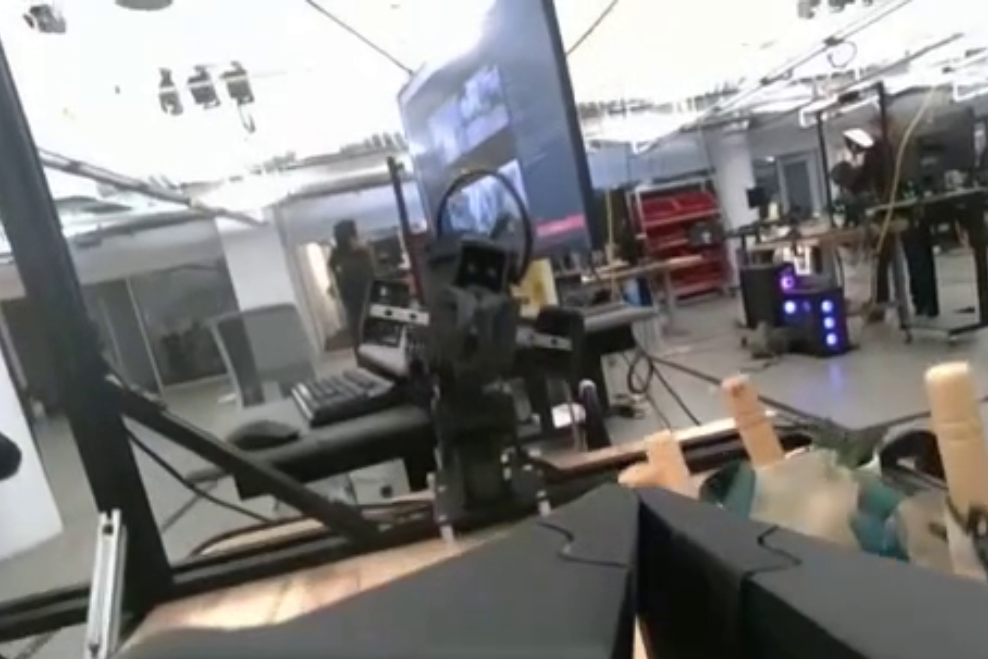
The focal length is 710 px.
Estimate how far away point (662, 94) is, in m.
5.394
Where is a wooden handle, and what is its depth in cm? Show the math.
Pixel: (743, 399)
Opposite edges: (731, 377), (770, 462)
Span in the image = √((770 − 731)² + (462 − 377)²) = 94 px
Actual span ≈ 5.0 cm
Distance from the camera = focal length × actual span / span in the image = 710 × 5.0 / 94 = 37.8 cm
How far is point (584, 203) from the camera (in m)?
1.025
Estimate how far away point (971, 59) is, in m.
5.139
